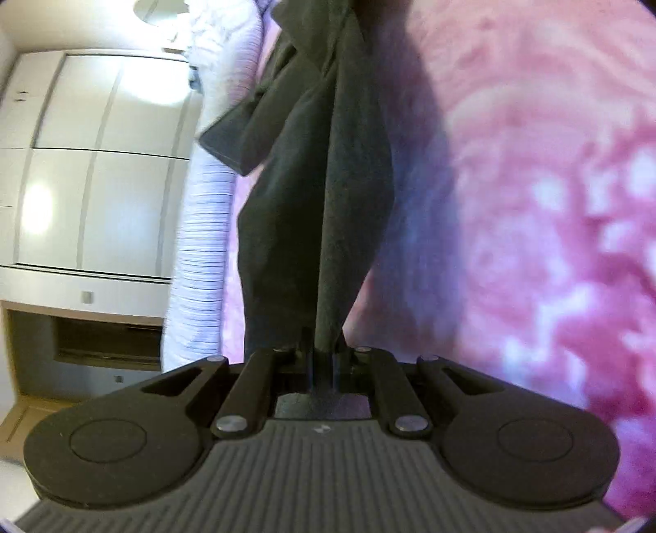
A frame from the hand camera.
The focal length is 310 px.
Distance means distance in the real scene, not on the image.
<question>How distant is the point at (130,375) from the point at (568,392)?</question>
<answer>Approx. 247.1 centimeters</answer>
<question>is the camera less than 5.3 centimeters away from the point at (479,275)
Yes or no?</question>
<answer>No</answer>
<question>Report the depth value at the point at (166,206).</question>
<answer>Approx. 147.4 centimeters</answer>
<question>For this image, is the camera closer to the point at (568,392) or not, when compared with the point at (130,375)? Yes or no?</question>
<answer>Yes</answer>
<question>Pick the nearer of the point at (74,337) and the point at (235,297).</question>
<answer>The point at (235,297)</answer>
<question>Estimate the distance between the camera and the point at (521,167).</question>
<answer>Approx. 9.3 centimeters</answer>
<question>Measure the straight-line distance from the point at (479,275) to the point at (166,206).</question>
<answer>Approx. 167.0 centimeters</answer>
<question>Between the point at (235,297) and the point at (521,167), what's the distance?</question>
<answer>Approx. 53.2 centimeters</answer>
